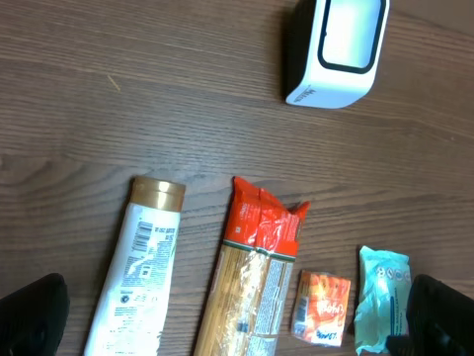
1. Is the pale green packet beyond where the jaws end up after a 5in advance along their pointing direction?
yes
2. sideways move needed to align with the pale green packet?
right by 8in
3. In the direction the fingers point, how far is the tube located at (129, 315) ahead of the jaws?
5in
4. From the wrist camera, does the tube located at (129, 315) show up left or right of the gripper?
left
